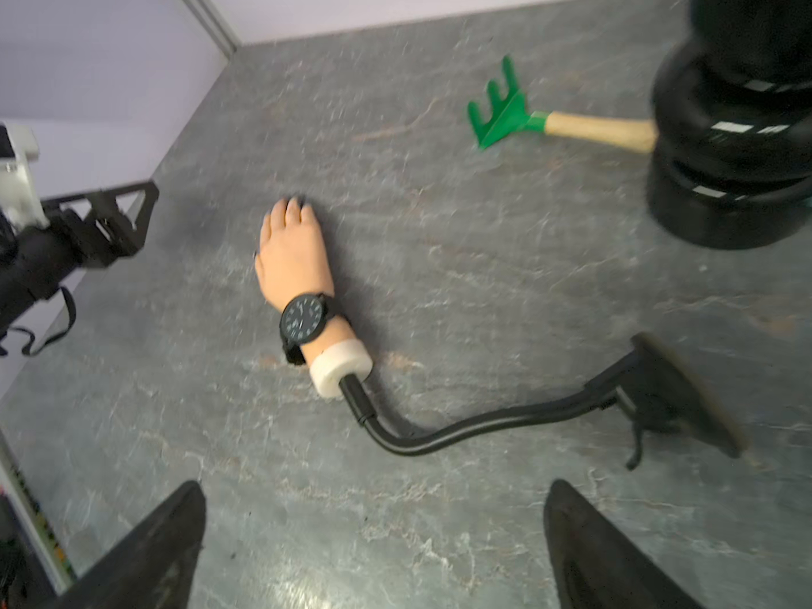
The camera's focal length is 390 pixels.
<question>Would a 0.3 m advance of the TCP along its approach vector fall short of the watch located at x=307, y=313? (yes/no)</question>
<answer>no</answer>
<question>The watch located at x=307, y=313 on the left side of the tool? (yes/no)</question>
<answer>yes</answer>
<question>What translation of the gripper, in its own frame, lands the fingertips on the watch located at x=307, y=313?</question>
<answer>left 0.052 m, down 0.071 m, forward 0.211 m</answer>
